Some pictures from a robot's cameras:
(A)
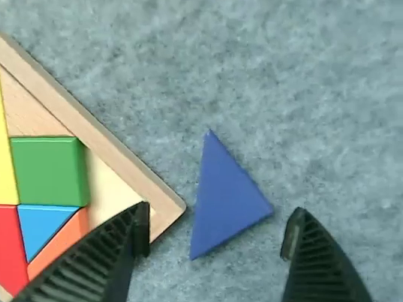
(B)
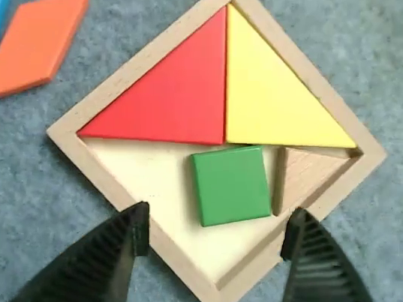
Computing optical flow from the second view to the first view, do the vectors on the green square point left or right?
Left
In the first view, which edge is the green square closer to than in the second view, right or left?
Left
